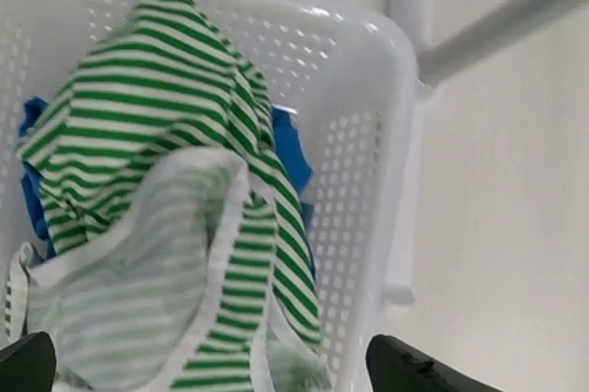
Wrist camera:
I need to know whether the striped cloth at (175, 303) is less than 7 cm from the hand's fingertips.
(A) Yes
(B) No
(B) No
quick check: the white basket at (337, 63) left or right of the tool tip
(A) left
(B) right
(B) right
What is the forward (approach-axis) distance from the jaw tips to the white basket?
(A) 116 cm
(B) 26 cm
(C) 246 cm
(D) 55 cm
(B) 26 cm
